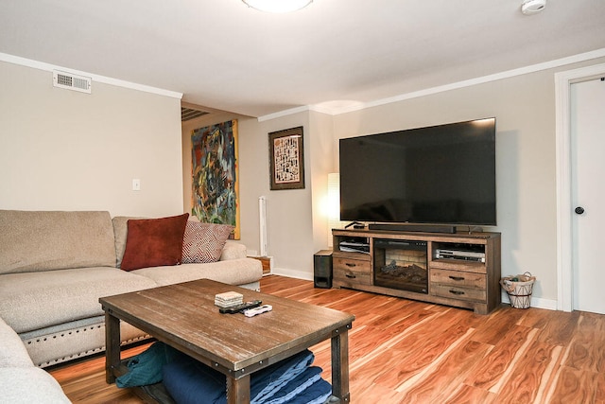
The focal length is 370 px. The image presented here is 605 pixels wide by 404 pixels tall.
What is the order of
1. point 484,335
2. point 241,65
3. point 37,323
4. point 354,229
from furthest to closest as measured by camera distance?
point 354,229
point 241,65
point 484,335
point 37,323

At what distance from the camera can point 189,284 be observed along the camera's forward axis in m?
2.28

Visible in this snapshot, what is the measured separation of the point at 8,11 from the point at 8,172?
49.5 inches

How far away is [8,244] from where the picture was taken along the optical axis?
2.55 meters

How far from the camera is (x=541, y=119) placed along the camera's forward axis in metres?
3.24

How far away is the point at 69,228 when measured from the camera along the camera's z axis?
284cm

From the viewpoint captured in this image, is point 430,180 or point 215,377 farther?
point 430,180

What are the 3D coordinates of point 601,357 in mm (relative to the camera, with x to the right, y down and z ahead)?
(1802, 934, 2215)

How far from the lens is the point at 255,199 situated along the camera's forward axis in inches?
204

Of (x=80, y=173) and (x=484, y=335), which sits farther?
(x=80, y=173)

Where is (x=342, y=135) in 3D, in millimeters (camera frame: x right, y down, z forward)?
(511, -841, 4676)

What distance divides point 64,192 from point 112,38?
1.42m

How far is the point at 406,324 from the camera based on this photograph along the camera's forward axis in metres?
2.89

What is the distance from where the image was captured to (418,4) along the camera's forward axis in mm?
2205

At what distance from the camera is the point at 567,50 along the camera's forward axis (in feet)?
9.71

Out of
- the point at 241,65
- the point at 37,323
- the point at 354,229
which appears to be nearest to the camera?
the point at 37,323

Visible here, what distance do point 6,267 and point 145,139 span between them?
1.67 m

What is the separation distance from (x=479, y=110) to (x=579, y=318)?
200cm

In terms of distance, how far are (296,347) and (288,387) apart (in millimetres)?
273

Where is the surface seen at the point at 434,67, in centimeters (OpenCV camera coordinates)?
(118, -120, 328)

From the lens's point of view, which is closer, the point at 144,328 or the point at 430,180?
the point at 144,328

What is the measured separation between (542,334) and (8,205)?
4.13 m

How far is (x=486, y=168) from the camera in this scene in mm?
3229
